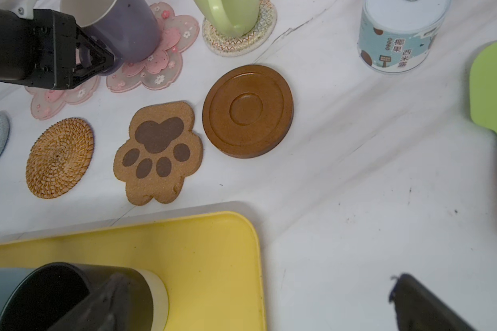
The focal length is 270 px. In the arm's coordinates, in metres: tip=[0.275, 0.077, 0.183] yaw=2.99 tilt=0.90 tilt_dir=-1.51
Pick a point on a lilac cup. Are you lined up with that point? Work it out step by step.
Lilac cup: pixel (117, 14)
Going straight down, the gripper lands at: (303, 270)
Gap right in the image ≈ -0.188 m
Gap up in the image ≈ 0.257 m
Image right, in the arm's axes = (cos(yaw), sin(yaw)) = (cos(2.99), sin(2.99)) = (-0.989, 0.151)
Image up, in the arm's axes = (-sin(yaw), cos(yaw)) = (-0.151, -0.989)
Move = gap right * image right + gap up * image up = -0.188 * (-0.989, 0.151) + 0.257 * (-0.151, -0.989) = (0.147, -0.283) m
Target = tip + move = (0.275, 0.077) + (0.147, -0.283) = (0.422, -0.206) m
Distance to move = sqrt(0.147^2 + (-0.283)^2) = 0.319 m
Lined up (within 0.02 m)? 0.319 >= 0.02, so no
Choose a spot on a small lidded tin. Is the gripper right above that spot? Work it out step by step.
Small lidded tin: pixel (403, 20)
Going straight down, the gripper lands at: (303, 270)
Gap right in the image ≈ 0.111 m
Gap up in the image ≈ 0.193 m
Image right, in the arm's axes = (cos(yaw), sin(yaw)) = (cos(2.99), sin(2.99)) = (-0.989, 0.151)
Image up, in the arm's axes = (-sin(yaw), cos(yaw)) = (-0.151, -0.989)
Move = gap right * image right + gap up * image up = 0.111 * (-0.989, 0.151) + 0.193 * (-0.151, -0.989) = (-0.139, -0.174) m
Target = tip + move = (0.275, 0.077) + (-0.139, -0.174) = (0.136, -0.097) m
Distance to move = sqrt((-0.139)^2 + (-0.174)^2) = 0.223 m
Lined up (within 0.02 m)? 0.223 >= 0.02, so no
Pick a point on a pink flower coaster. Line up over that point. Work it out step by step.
Pink flower coaster: pixel (171, 34)
Going straight down, the gripper lands at: (303, 270)
Gap right in the image ≈ -0.169 m
Gap up in the image ≈ 0.295 m
Image right, in the arm's axes = (cos(yaw), sin(yaw)) = (cos(2.99), sin(2.99)) = (-0.989, 0.151)
Image up, in the arm's axes = (-sin(yaw), cos(yaw)) = (-0.151, -0.989)
Move = gap right * image right + gap up * image up = -0.169 * (-0.989, 0.151) + 0.295 * (-0.151, -0.989) = (0.123, -0.317) m
Target = tip + move = (0.275, 0.077) + (0.123, -0.317) = (0.398, -0.240) m
Distance to move = sqrt(0.123^2 + (-0.317)^2) = 0.340 m
Lined up before moving (within 0.02 m)? 0.340 >= 0.02, so no
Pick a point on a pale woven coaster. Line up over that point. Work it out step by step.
Pale woven coaster: pixel (259, 30)
Going straight down, the gripper lands at: (303, 270)
Gap right in the image ≈ -0.036 m
Gap up in the image ≈ 0.266 m
Image right, in the arm's axes = (cos(yaw), sin(yaw)) = (cos(2.99), sin(2.99)) = (-0.989, 0.151)
Image up, in the arm's axes = (-sin(yaw), cos(yaw)) = (-0.151, -0.989)
Move = gap right * image right + gap up * image up = -0.036 * (-0.989, 0.151) + 0.266 * (-0.151, -0.989) = (-0.005, -0.269) m
Target = tip + move = (0.275, 0.077) + (-0.005, -0.269) = (0.270, -0.192) m
Distance to move = sqrt((-0.005)^2 + (-0.269)^2) = 0.269 m
Lined up before moving (within 0.02 m)? 0.269 >= 0.02, so no
